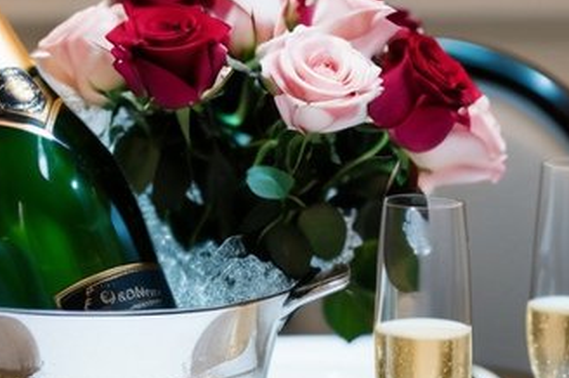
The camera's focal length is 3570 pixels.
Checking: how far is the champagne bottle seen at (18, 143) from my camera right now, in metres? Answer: 1.86 meters.
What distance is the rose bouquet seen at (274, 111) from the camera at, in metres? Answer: 1.79 meters.
